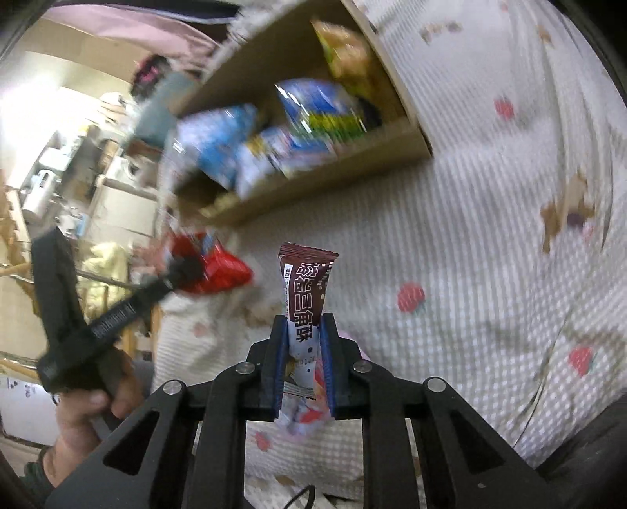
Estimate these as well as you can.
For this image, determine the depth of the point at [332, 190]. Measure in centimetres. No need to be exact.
23 cm
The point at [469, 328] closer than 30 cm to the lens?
Yes
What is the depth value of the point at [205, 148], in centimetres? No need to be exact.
24 cm
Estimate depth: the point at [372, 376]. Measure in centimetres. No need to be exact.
7 cm
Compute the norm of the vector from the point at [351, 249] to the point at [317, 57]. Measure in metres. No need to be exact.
0.25 m
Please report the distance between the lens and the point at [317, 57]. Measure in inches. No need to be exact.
9 in
